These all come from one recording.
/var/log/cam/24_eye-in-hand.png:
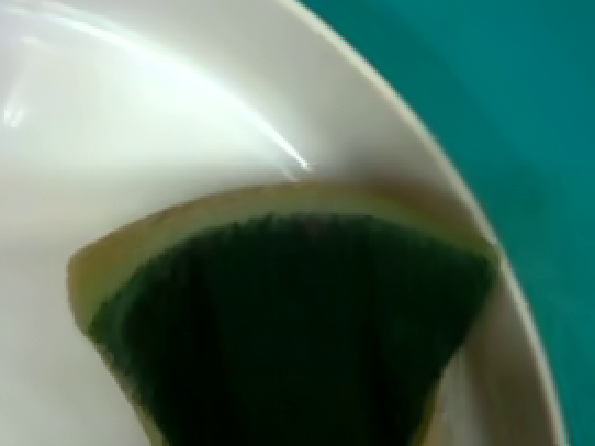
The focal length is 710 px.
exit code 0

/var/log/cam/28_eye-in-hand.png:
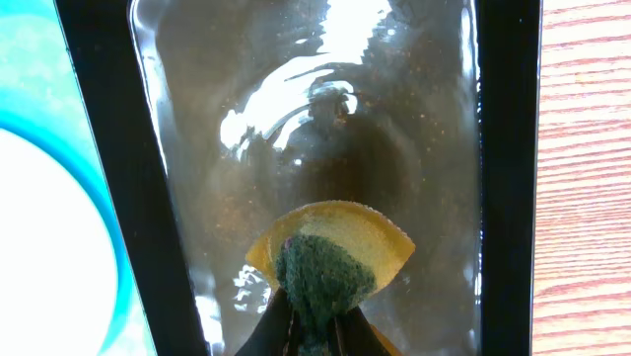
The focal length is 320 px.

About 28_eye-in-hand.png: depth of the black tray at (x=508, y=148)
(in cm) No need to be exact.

15 centimeters

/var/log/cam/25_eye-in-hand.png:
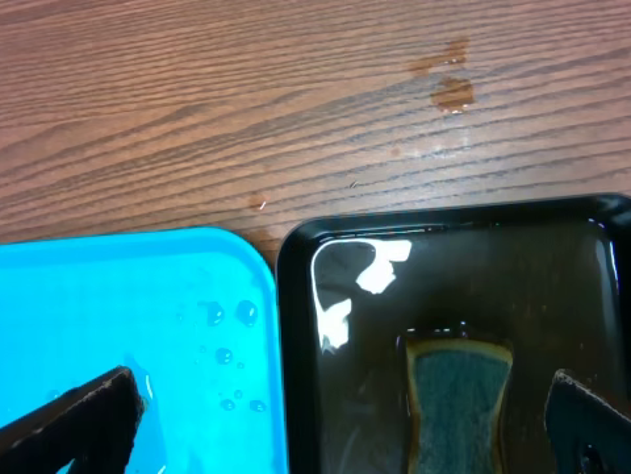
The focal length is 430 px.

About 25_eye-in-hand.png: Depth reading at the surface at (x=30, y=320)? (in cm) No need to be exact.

31 centimeters

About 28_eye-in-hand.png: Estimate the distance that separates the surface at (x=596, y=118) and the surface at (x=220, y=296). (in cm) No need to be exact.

23 centimeters

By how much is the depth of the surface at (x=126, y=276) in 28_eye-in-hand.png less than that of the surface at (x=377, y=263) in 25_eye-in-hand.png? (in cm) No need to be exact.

6 centimeters

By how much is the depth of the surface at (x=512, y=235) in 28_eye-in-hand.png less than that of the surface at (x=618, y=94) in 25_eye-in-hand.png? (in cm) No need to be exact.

8 centimeters

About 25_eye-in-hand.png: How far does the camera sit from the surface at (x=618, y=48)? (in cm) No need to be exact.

24 centimeters

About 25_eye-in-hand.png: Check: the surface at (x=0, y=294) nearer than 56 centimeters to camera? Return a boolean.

true

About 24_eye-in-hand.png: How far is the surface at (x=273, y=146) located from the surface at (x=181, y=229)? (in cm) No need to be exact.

2 centimeters

